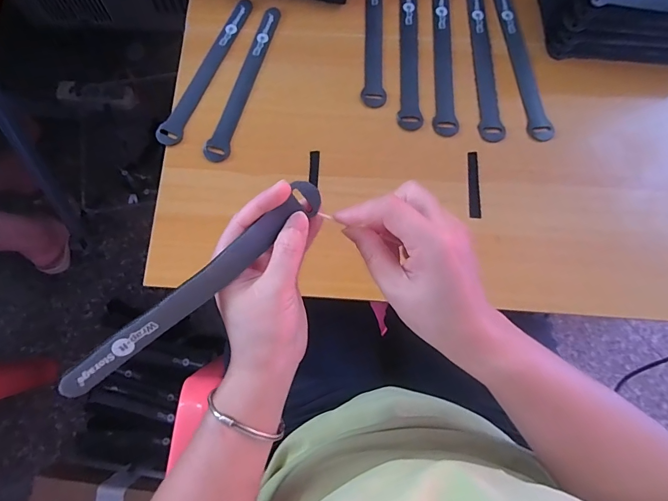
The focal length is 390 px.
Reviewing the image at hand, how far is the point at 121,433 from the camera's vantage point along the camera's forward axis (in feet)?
2.266

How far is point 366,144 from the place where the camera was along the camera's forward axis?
1.330 ft

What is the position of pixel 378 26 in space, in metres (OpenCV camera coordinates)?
(0.050, -0.266, 0.449)

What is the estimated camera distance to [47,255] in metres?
0.718

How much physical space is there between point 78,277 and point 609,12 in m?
0.987

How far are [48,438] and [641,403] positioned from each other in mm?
1312

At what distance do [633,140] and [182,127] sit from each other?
1.609 feet

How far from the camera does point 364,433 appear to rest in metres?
0.349

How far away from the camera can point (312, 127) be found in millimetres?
404

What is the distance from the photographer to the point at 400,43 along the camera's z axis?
0.446 meters

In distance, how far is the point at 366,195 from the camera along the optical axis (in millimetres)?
391

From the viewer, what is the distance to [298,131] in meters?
0.401

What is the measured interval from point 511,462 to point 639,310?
0.654ft

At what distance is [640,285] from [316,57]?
1.342 feet

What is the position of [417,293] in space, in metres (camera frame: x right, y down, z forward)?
(0.051, 0.026, 0.253)

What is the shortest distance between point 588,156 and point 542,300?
169 mm

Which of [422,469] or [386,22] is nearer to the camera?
[422,469]

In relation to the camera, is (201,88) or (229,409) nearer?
(229,409)

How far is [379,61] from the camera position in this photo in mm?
436

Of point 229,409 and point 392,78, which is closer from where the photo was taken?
point 229,409

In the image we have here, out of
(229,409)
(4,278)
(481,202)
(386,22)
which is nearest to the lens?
(229,409)

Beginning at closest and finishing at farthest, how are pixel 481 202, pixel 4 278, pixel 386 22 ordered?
pixel 481 202
pixel 386 22
pixel 4 278

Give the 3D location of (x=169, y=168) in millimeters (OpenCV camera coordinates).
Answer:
(-174, -86, 381)
